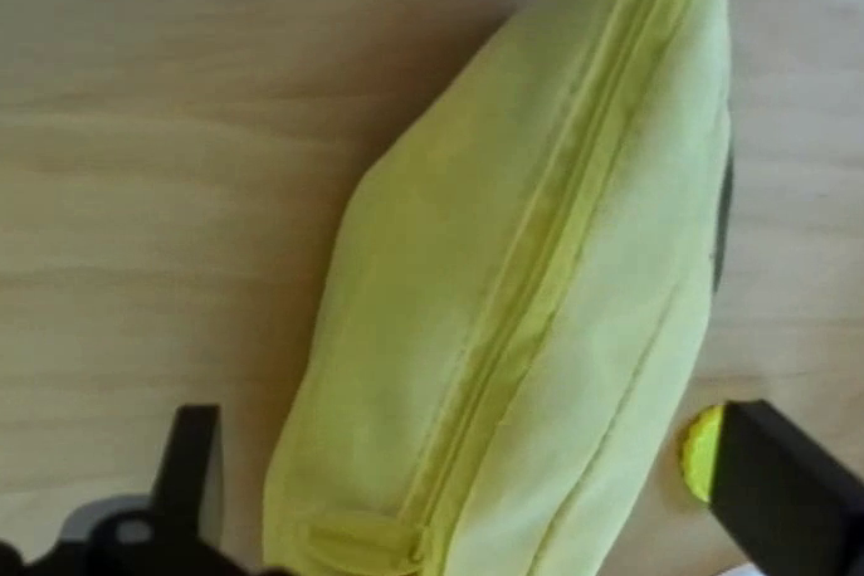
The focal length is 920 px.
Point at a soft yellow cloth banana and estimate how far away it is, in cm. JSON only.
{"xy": [516, 293], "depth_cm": 18.0}
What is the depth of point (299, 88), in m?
0.209
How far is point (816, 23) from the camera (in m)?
0.241
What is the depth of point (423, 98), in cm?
21.7
